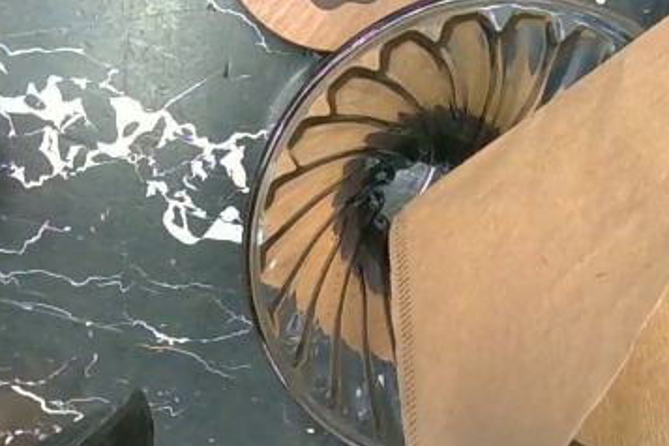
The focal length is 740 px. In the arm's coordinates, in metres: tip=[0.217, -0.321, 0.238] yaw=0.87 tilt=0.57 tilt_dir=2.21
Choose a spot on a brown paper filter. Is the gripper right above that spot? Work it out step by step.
Brown paper filter: pixel (630, 295)
Where the gripper would land: (307, 376)
Error right in the image: about 0.044 m
Error up in the image: about 0.033 m
Image right, in the arm's axes = (cos(yaw), sin(yaw)) = (cos(0.87), sin(0.87)) = (0.645, 0.764)
Image up, in the arm's axes = (-sin(yaw), cos(yaw)) = (-0.764, 0.645)
Move = error right * image right + error up * image up = 0.044 * (0.645, 0.764) + 0.033 * (-0.764, 0.645) = (0.003, 0.055) m
New position = tip + move = (0.217, -0.321) + (0.003, 0.055) = (0.220, -0.266) m
Length of the move = sqrt(0.003^2 + 0.055^2) = 0.055 m
Lined up (within 0.02 m)? 0.055 >= 0.02, so no
